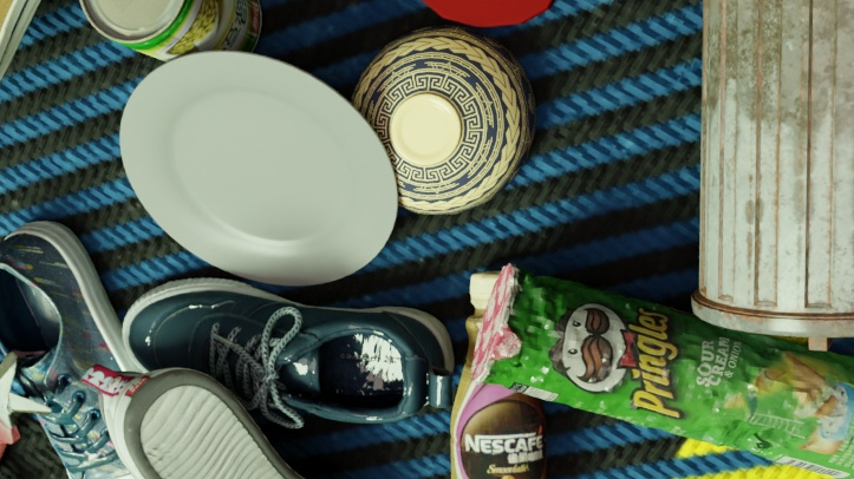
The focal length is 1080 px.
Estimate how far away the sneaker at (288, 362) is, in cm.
69.7
